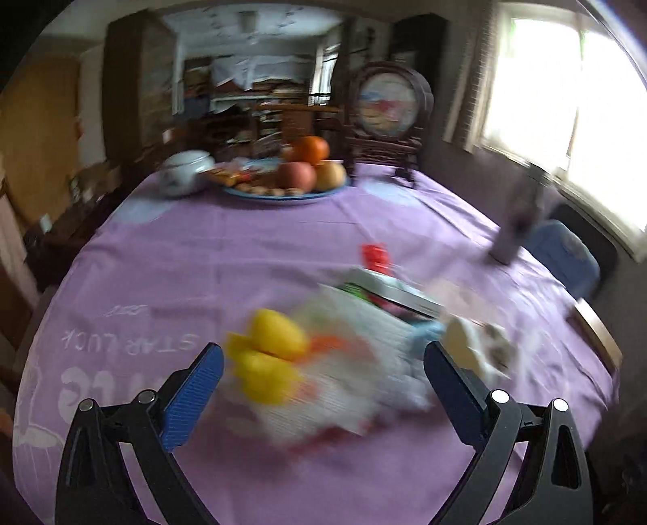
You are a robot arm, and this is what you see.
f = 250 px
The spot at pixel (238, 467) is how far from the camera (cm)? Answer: 13 centimeters.
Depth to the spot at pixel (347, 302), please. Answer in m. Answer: 0.17 meters.
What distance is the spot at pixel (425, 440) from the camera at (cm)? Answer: 16 centimeters.
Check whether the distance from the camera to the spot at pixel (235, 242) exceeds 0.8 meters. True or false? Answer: False.
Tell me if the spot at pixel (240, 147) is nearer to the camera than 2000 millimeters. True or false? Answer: False.
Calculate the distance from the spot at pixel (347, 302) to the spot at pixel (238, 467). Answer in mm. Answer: 149 millimeters.
